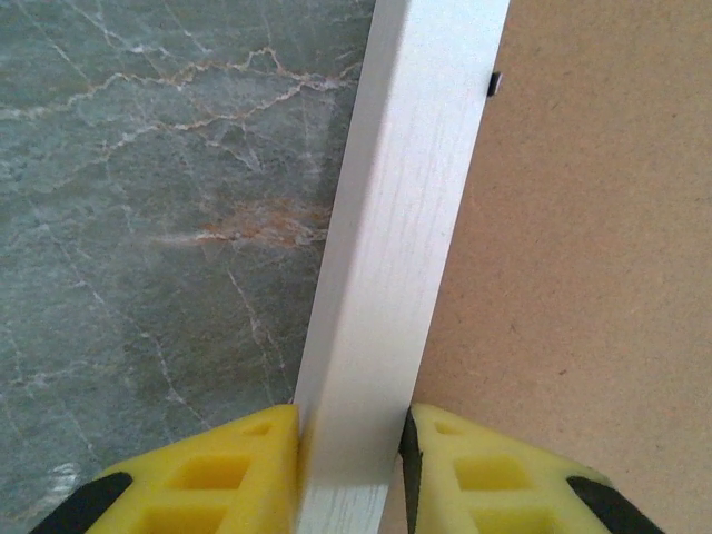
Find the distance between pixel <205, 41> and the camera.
Approx. 8.7 centimeters.
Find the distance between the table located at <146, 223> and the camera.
Approx. 9.2 centimeters.
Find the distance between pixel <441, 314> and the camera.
Approx. 11.2 centimeters.
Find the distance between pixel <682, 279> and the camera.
Approx. 12.8 centimeters.
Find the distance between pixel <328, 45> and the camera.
Approx. 9.3 centimeters.
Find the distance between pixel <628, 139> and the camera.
Approx. 11.5 centimeters.
